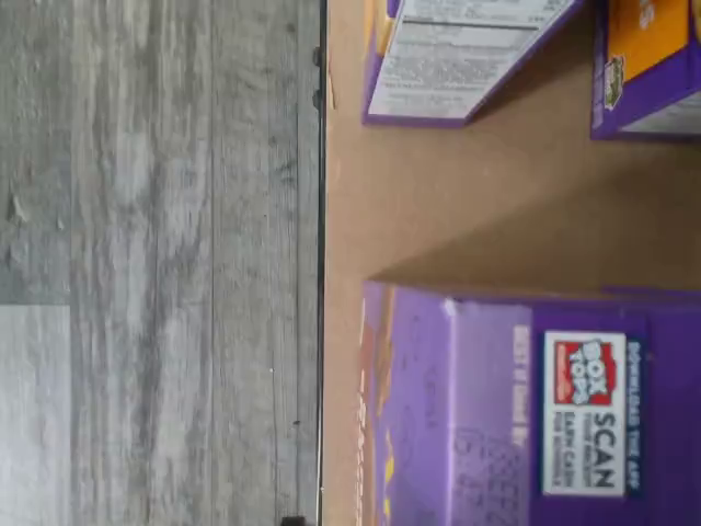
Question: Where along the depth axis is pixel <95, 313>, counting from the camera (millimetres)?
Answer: 363

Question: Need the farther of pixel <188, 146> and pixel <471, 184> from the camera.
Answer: pixel <188, 146>

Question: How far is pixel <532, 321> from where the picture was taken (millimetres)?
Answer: 103

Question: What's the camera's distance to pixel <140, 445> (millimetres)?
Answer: 365

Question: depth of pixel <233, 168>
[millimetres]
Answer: 367

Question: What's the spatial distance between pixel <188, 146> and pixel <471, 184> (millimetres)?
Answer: 161

